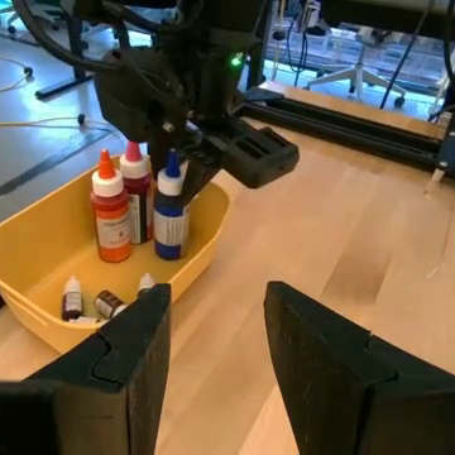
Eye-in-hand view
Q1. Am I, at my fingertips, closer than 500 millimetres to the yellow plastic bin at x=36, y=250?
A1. yes

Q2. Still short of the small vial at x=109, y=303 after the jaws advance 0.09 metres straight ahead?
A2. yes

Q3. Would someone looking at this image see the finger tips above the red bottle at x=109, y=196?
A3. no

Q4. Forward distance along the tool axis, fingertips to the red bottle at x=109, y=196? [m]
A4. 0.264 metres

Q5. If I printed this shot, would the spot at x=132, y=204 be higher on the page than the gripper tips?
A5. yes

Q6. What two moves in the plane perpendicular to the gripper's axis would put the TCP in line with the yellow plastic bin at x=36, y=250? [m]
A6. left 0.150 metres, down 0.092 metres

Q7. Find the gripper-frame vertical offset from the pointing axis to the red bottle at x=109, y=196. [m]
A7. down 0.042 metres

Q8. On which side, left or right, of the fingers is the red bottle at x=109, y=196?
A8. left

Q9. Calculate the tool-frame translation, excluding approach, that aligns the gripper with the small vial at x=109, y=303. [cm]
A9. left 7.7 centimetres, down 12.9 centimetres

